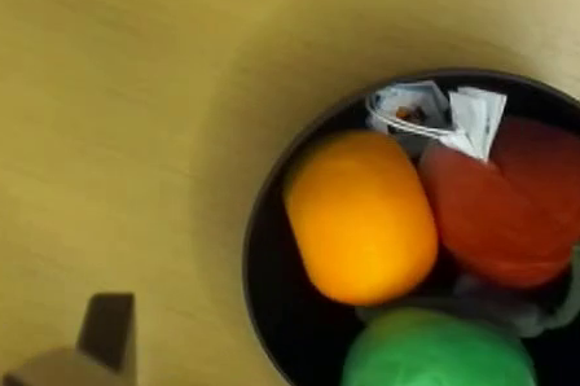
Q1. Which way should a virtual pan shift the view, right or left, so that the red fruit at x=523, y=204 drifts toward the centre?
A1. Right

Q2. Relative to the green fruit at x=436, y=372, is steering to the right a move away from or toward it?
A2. Toward

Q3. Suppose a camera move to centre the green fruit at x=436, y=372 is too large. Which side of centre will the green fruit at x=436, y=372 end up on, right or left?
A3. Left

